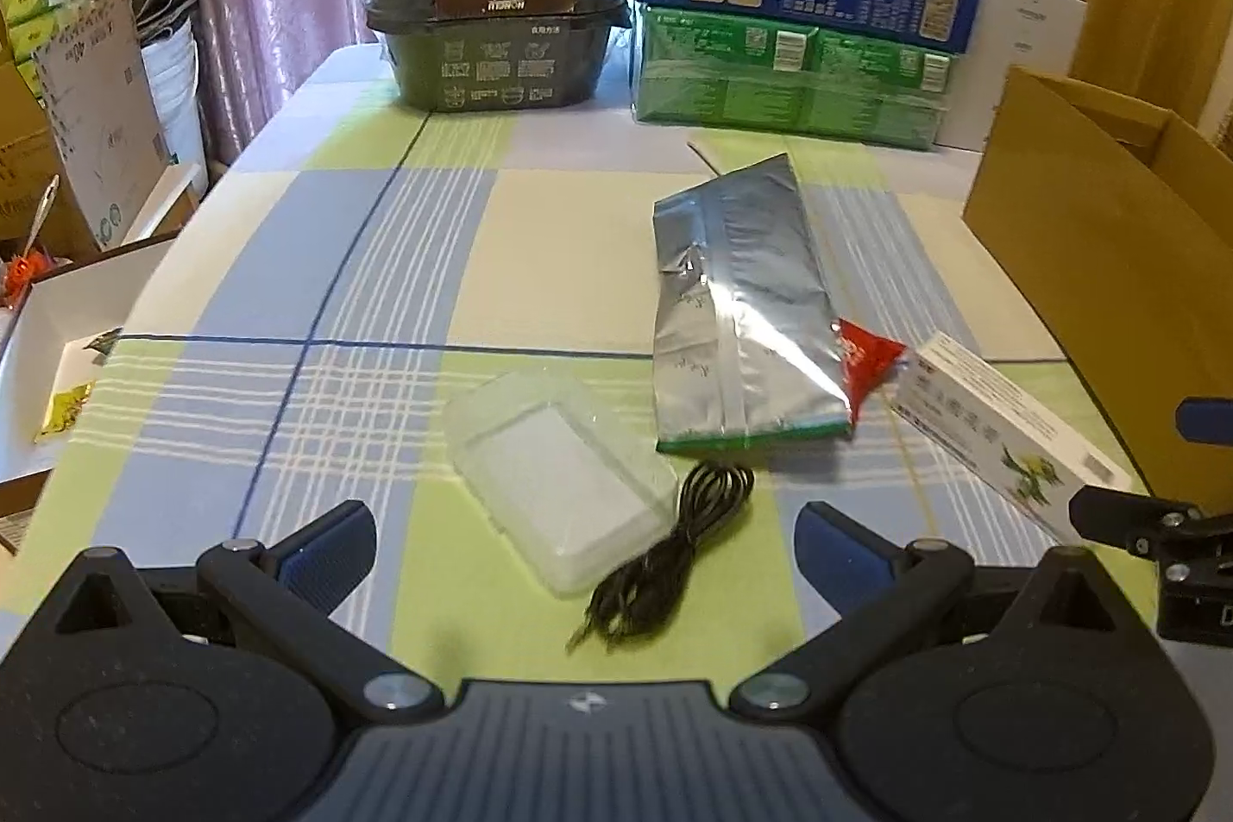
Prompt: how far is it the dark food tub at [496, 4] to the tall cardboard box at [1143, 304]
[A] 17.9 inches
[B] 56.2 inches
[C] 10.1 inches
[D] 31.7 inches
Response: A

Prompt: Farther one, the silver foil pouch or the dark food tub at [496, 4]?
[A] the silver foil pouch
[B] the dark food tub
Response: B

Prompt: How much jaw opening does the silver foil pouch require?
[A] 4.9 inches
[B] 3.1 inches
[C] 8.0 inches
Response: B

